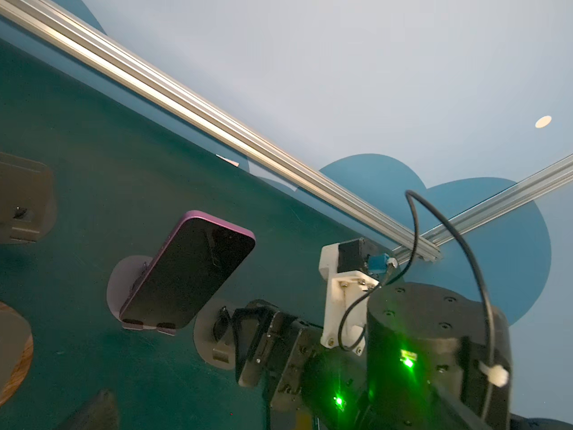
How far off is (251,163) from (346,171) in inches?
7.75

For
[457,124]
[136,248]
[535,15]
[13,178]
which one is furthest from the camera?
[457,124]

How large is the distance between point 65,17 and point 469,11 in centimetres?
49.9

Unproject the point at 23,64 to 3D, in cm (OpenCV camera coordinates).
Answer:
(-33.7, -17.9, 37.4)

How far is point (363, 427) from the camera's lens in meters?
0.177

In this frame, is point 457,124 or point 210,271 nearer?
point 210,271

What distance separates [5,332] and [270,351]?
0.176 m

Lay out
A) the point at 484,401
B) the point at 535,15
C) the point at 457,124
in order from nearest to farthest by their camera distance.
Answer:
the point at 484,401 < the point at 535,15 < the point at 457,124

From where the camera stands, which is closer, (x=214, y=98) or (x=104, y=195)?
(x=104, y=195)

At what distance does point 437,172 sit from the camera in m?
0.657

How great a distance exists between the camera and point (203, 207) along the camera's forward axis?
0.462m

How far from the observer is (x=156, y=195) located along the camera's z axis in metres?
0.415

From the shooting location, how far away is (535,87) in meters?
0.522

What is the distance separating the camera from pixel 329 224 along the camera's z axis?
69.6 centimetres

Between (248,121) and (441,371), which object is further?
(248,121)

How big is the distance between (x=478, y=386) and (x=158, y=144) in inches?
18.37

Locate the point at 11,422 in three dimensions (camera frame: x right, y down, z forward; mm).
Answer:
(-219, 153, 220)

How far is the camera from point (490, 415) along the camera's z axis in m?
0.138

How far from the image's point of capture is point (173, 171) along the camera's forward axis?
45.7 cm

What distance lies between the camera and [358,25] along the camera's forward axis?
41.6 cm

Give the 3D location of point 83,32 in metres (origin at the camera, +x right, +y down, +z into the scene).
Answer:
(-0.238, -0.199, 0.347)

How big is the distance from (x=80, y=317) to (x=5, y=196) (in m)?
0.124

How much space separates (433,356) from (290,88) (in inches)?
16.32
